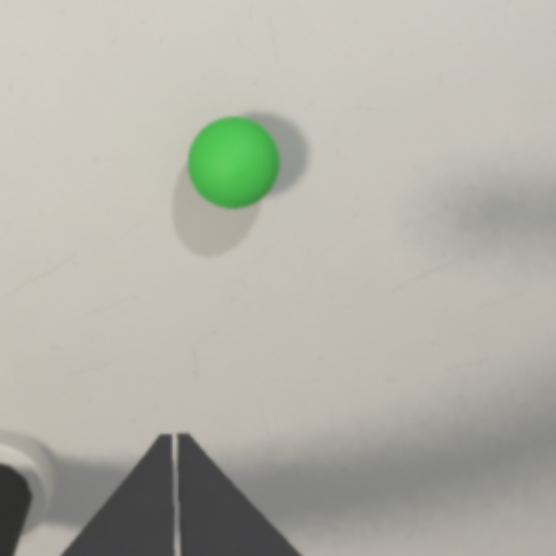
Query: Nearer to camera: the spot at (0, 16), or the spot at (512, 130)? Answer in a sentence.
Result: Of the spot at (512, 130) and the spot at (0, 16), the one nearer the lens is the spot at (0, 16).
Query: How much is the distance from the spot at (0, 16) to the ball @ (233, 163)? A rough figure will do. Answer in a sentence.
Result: The straight-line distance between the spot at (0, 16) and the ball @ (233, 163) is 7 inches.
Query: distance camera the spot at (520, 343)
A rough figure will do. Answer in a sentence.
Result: The distance from the camera to the spot at (520, 343) is 19 inches.
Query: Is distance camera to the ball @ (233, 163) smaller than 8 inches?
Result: Nope
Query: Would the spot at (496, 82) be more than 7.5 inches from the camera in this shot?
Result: Yep
